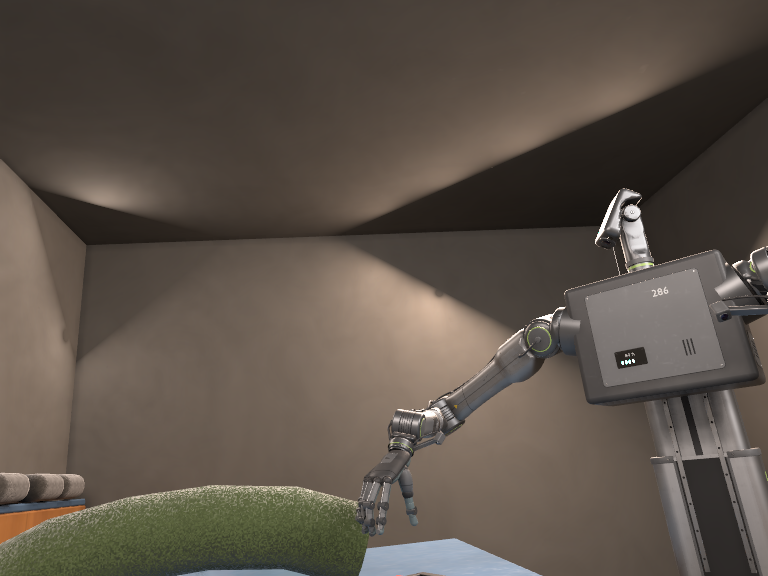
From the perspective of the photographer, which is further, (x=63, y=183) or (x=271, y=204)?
(x=271, y=204)

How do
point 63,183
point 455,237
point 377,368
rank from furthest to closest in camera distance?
point 455,237 → point 377,368 → point 63,183

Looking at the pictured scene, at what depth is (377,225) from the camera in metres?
3.695

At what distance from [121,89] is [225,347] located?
1.700m

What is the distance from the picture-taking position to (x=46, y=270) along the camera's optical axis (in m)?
3.009

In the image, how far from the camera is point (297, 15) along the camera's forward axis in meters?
1.970

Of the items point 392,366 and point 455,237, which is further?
point 455,237

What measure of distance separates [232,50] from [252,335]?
1872mm

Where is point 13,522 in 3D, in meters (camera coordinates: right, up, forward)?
(-1.592, -1.008, 2.346)

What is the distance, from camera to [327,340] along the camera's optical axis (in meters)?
3.541

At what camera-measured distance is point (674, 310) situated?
1.234 metres

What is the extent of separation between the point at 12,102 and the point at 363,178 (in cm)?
165.4

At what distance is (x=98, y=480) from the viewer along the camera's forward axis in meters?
3.123

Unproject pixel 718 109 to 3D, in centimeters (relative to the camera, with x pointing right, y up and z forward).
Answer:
(169.9, 90.7, 277.2)

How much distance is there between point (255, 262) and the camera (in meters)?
3.662

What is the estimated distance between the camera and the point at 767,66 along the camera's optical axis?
2.485 meters

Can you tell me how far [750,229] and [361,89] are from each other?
2147 millimetres

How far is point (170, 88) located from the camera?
226.4 centimetres

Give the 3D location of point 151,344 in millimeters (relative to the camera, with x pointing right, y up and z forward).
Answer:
(-1451, -353, 3407)

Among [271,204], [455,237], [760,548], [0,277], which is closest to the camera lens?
[760,548]

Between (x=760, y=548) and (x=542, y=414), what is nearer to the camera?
(x=760, y=548)

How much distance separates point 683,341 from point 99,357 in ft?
10.611

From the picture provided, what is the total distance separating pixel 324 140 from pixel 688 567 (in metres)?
2.235
